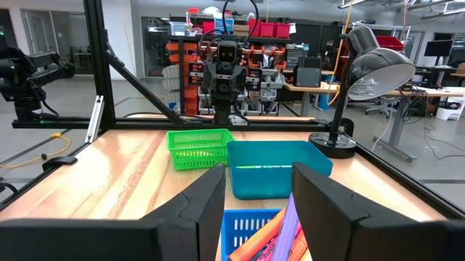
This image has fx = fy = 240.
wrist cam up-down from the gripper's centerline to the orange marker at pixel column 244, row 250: Down 156 millimetres.
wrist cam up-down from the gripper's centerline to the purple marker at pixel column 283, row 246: Down 150 millimetres.
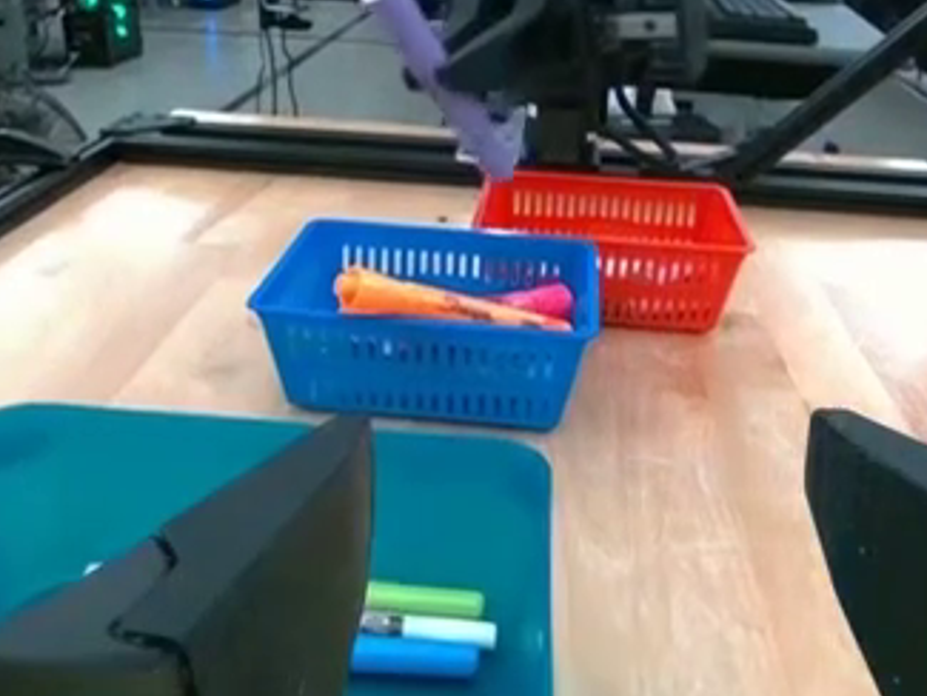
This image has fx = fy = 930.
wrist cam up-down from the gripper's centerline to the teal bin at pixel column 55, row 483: Down 110 millimetres.
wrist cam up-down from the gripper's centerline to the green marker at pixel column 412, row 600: Down 137 millimetres.
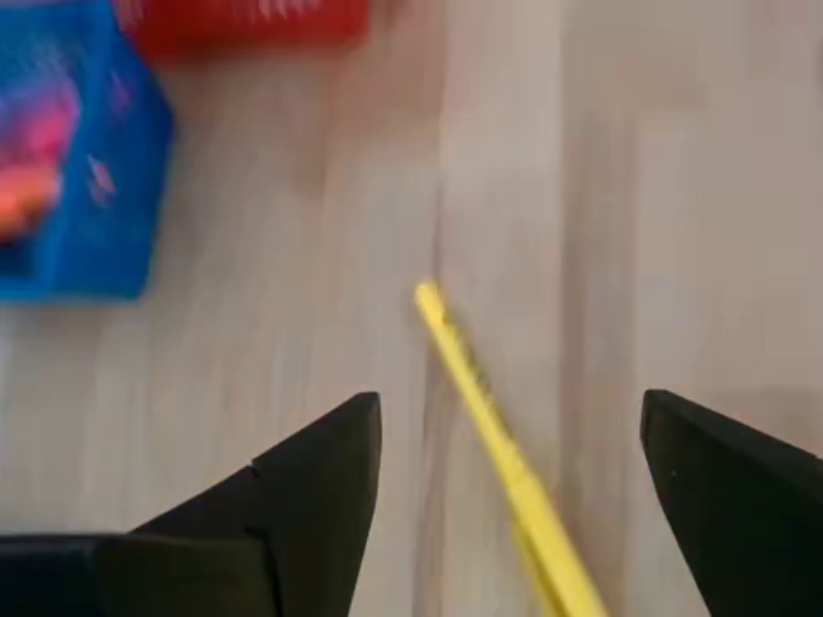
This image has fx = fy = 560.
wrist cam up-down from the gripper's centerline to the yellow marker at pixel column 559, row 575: Down 87 millimetres.
